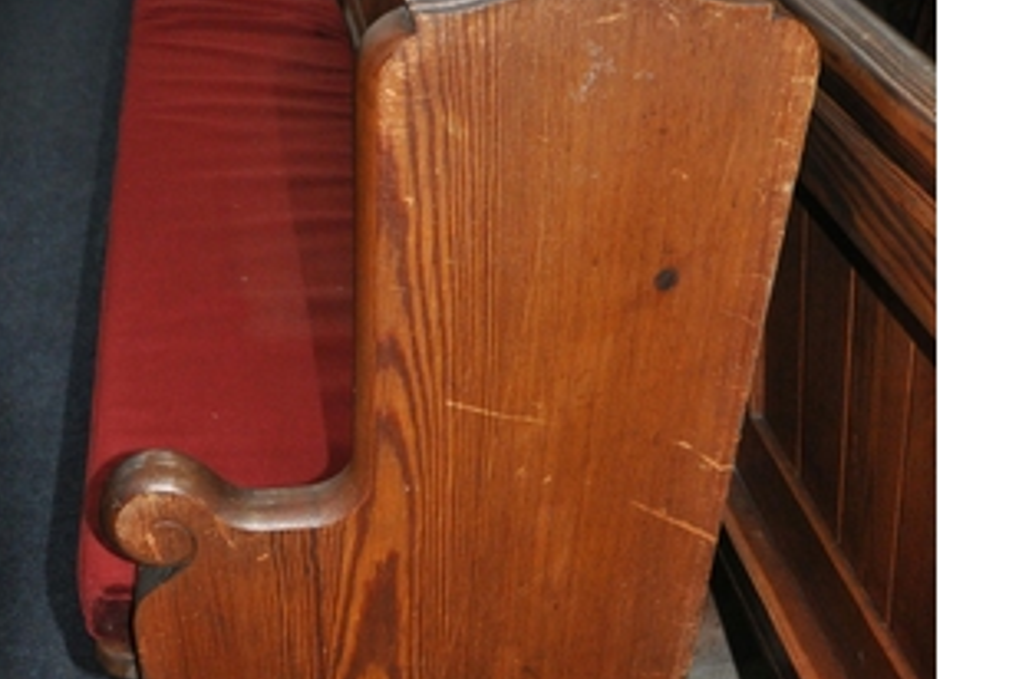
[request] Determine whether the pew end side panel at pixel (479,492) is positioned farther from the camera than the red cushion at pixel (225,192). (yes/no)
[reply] No
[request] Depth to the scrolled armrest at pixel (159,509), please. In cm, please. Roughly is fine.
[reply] 220 cm
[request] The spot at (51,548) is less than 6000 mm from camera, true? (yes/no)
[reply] Yes
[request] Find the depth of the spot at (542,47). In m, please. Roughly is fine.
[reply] 1.99 m
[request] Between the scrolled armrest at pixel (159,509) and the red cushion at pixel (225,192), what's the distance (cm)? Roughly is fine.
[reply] 96 cm
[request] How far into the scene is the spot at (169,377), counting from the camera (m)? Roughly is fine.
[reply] 2.64 m
